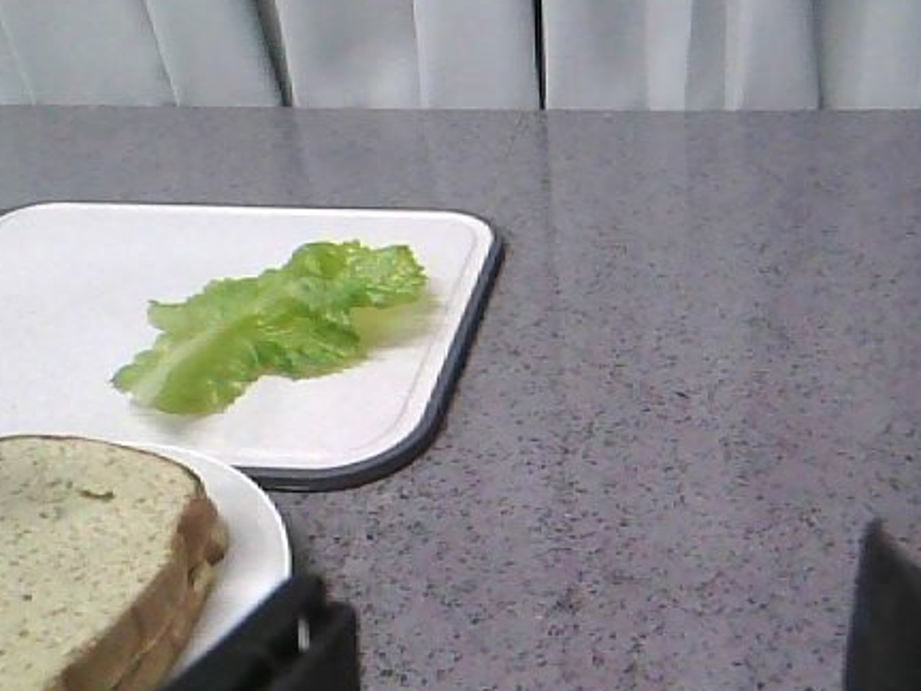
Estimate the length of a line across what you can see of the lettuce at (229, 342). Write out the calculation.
Actual size ≈ 15.1 cm
Edge pixels: (116, 386), (422, 268)
Size in the image = √((422 − 116)² + (386 − 268)²) = 328 px
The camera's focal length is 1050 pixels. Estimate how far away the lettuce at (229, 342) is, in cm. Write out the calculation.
Depth = focal length × actual size / size in the image = 1050 × 15.1 / 328 = 48.3 cm
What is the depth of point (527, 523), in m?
0.40
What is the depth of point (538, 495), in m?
0.42
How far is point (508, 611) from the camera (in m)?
0.37
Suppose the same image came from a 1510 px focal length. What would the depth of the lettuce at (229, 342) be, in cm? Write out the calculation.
Depth = focal length × actual size / size in the image = 1510 × 15.1 / 328 = 69.5 cm
